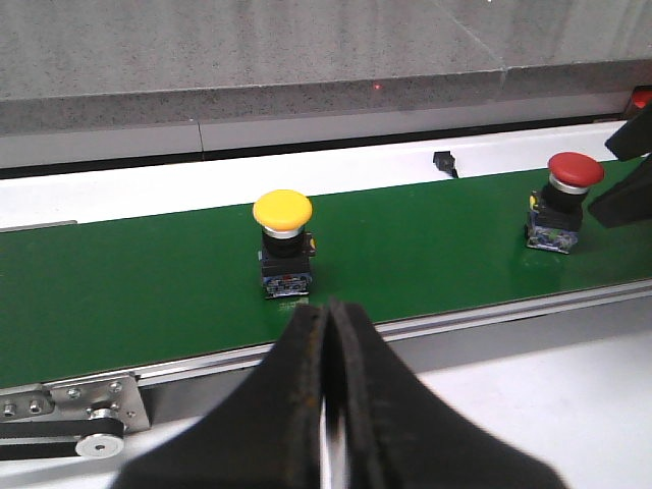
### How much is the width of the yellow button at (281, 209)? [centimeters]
around 4 centimetres

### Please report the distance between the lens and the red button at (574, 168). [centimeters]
around 36 centimetres

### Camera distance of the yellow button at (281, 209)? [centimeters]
around 31 centimetres

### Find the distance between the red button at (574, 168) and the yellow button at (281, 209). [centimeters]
around 21 centimetres

